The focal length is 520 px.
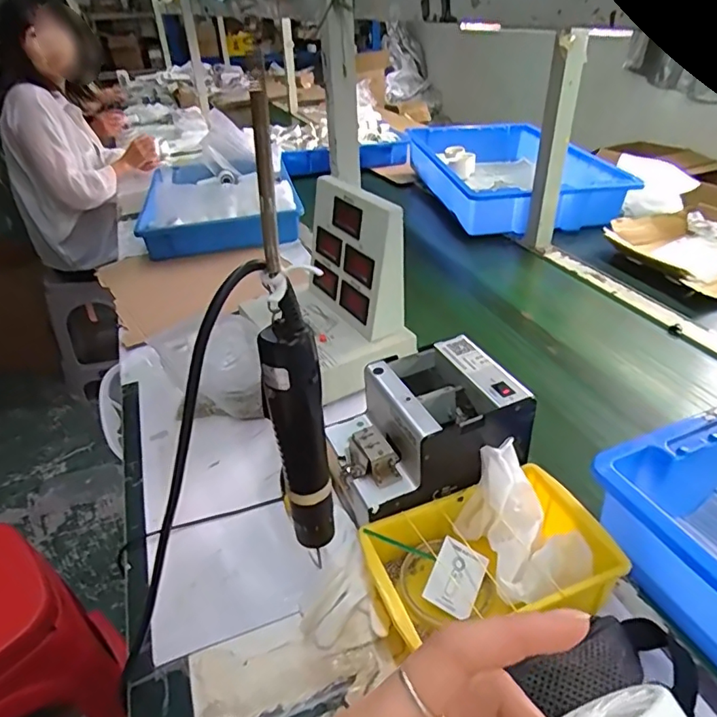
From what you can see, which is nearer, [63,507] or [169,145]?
[63,507]

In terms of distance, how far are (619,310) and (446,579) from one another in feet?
2.12

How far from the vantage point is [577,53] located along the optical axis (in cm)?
92.9

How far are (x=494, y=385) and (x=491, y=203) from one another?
74.7 centimetres

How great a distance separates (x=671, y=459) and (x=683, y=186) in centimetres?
107.1

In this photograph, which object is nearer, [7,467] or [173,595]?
[173,595]

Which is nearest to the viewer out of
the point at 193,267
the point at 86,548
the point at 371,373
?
the point at 371,373

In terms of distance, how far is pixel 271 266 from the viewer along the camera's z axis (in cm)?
30.4

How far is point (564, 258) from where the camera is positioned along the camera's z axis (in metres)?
1.09

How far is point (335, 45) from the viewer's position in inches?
30.48

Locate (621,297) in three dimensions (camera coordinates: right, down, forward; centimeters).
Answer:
(47.6, -11.1, 94.6)

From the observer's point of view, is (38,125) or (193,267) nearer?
(193,267)

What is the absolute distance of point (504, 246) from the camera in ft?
3.92

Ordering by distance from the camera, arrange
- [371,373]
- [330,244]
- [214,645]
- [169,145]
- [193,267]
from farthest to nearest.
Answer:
[169,145]
[193,267]
[330,244]
[371,373]
[214,645]

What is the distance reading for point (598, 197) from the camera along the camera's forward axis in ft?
3.83

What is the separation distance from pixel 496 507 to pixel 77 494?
4.523ft

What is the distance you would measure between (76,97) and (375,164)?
1087 millimetres

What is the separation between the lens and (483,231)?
1175 millimetres

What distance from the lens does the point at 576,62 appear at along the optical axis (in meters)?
0.94

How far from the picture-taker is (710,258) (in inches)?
39.96

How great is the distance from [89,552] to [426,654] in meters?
1.42

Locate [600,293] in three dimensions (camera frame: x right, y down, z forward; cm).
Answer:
(44.7, -12.0, 96.7)

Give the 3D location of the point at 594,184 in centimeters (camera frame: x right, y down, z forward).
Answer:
(52.5, -38.8, 116.5)
